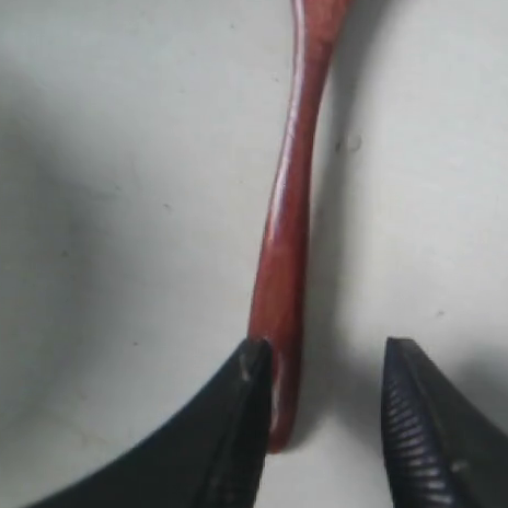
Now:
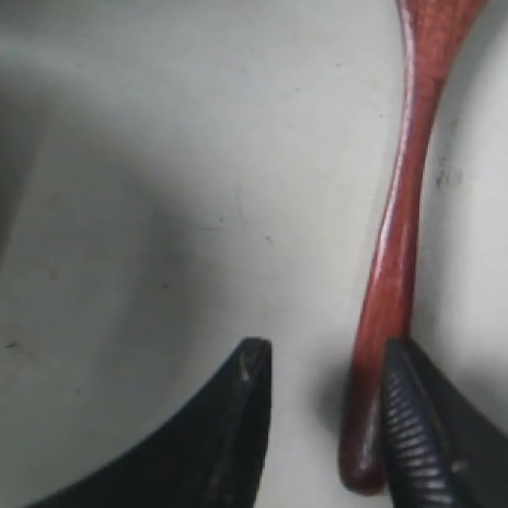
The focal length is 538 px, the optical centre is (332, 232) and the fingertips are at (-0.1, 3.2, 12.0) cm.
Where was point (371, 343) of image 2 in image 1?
[265, 309]
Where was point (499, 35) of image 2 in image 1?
out of view
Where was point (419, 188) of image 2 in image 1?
[311, 155]
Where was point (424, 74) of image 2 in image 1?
[312, 38]
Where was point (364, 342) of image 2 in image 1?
[258, 307]
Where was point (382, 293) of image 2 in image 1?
[274, 259]
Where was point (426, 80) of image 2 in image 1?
[314, 44]
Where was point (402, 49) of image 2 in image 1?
[292, 10]
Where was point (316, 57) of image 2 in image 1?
[210, 19]
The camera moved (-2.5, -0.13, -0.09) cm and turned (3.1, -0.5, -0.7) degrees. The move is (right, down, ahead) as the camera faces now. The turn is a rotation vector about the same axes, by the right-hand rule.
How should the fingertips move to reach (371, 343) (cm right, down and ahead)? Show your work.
Match in image 1: (265, 309)
Lens distortion: small
Corrected for the turn = (265, 309) rotated by (-3.1, 0.5, 0.7) degrees = (268, 338)
Shift in x = 268 - 371 = -103 px
Pixels from centre = 268 - 332 = -64 px
Depth = (focal length × move right - pixels from centre × move ahead) / shift = (538 × (-2.5) - (-64) × (-0.09)) / (-103) = (-1345 - 5.76) / (-103) = -1350.76 / (-103) = 13.1 cm
Right of the camera = (x - centre x) × depth / focal length = (371 - 332) × 13.1 / 538 = 0.9 cm
Down from the camera = (y - centre y) × depth / focal length = (343 - 232) × 13.1 / 538 = 2.7 cm
Offset = (right, down, depth) - fingertips = (0.9, 2.7, 13.1) - (-0.1, 3.2, 12.0) = (1.0, -0.5, 1.1) cm
If I closed now, would that point be between the fingertips? maybe
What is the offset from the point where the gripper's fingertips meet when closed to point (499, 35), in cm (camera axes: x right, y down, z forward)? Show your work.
Match in image 1: out of view, so can't triangulate
Depth ≈ 13.8 cm
Right of the camera = (x - centre x) × depth / focal length = (499 - 332) × 13.8 / 538 = 4.3 cm
Down from the camera = (y - centre y) × depth / focal length = (35 - 232) × 13.8 / 538 = -5.1 cm
Offset = (right, down, depth) - fingertips = (4.3, -5.1, 13.8) - (-0.1, 3.2, 12.0) = (4.4, -8.3, 1.8) cm
If I closed now, would that point be between the fingertips? no
